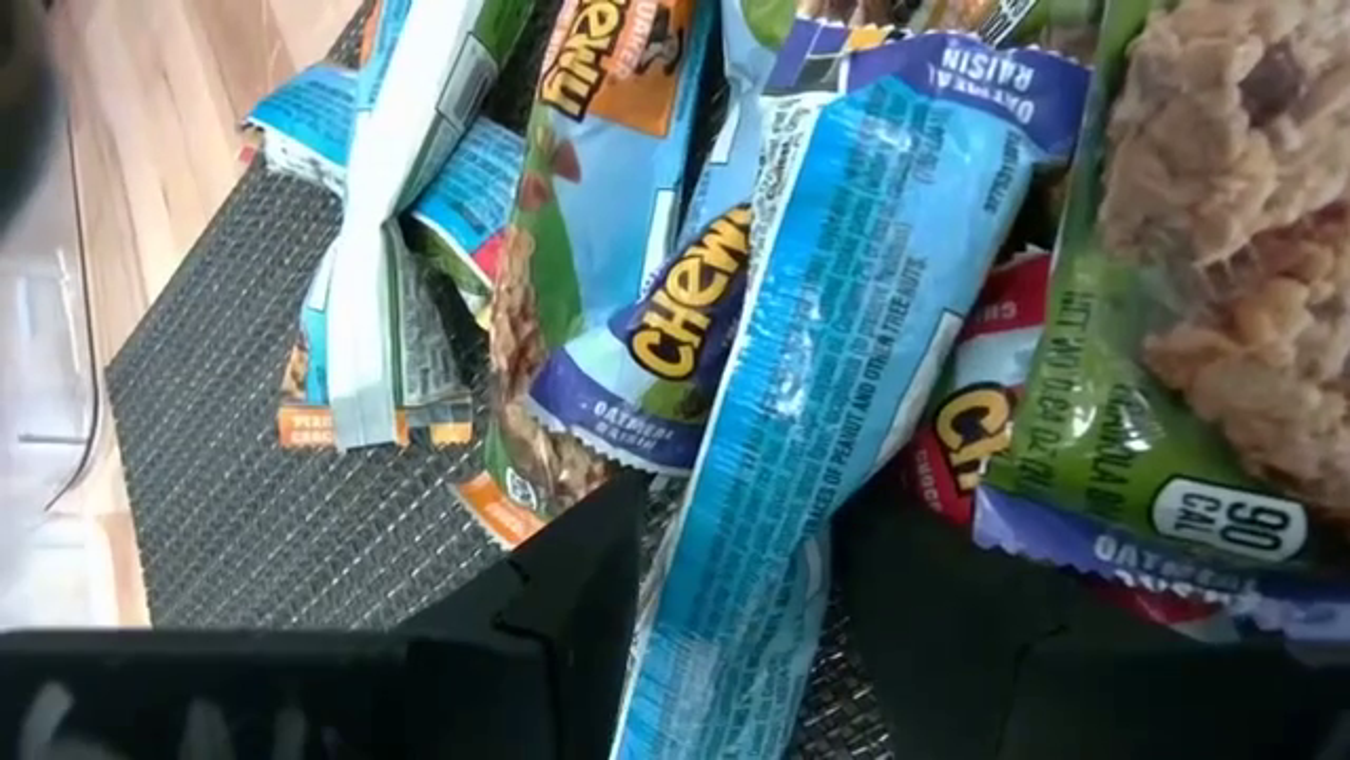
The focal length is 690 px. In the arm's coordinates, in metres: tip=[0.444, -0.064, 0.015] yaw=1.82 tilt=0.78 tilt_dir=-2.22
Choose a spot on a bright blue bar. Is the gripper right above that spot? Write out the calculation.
Bright blue bar: at (813, 402)
Going straight down, the gripper lands at: (743, 507)
Offset right in the picture: about 0.020 m
Offset up in the picture: about 0.010 m
Picture right, in the arm's axes = (cos(yaw), sin(yaw)) = (cos(1.82), sin(1.82)) = (-0.247, 0.969)
Picture up, in the arm's axes = (-sin(yaw), cos(yaw)) = (-0.969, -0.247)
Move = offset right * picture right + offset up * picture up = 0.020 * (-0.247, 0.969) + 0.010 * (-0.969, -0.247) = (-0.015, 0.017) m
New position = tip + move = (0.444, -0.064) + (-0.015, 0.017) = (0.429, -0.047) m
Distance to move = sqrt((-0.015)^2 + 0.017^2) = 0.023 m
Lined up (within 0.02 m)? 0.023 >= 0.02, so no
